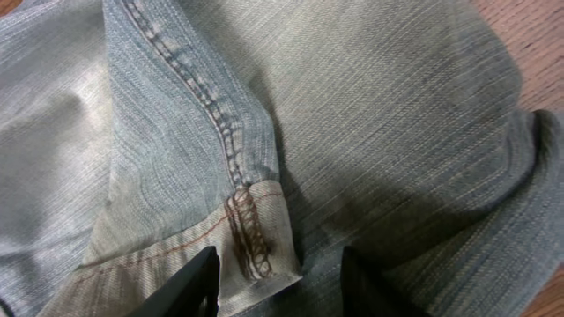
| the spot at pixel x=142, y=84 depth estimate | 0.11m |
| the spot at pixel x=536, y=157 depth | 0.08m |
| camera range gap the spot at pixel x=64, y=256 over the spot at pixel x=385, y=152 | 0.05m |
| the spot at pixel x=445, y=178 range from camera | 0.08m |
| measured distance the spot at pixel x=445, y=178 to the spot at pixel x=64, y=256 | 0.17m |
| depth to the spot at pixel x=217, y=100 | 0.10m |
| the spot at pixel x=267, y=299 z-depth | 0.10m |
